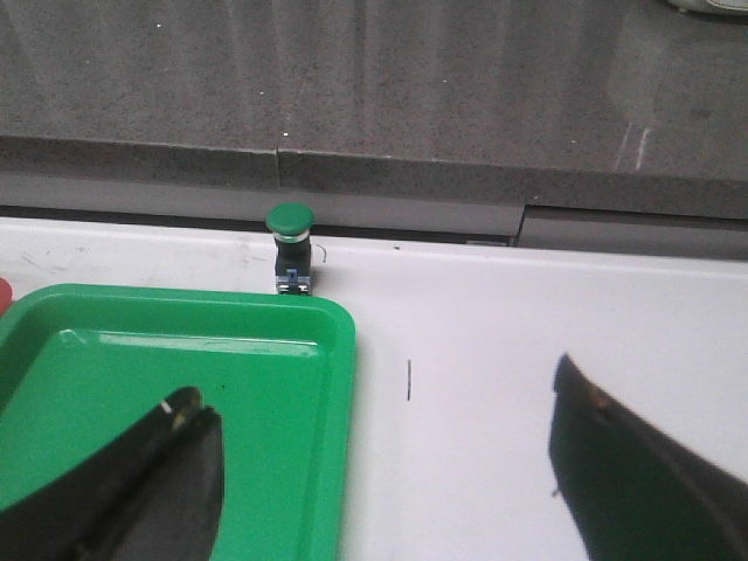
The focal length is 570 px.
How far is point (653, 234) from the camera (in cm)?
54.2
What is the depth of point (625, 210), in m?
0.522
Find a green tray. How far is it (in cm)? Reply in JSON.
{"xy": [91, 355], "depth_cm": 43.9}
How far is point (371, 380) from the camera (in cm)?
43.4
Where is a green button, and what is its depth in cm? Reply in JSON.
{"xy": [289, 219], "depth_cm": 45.5}
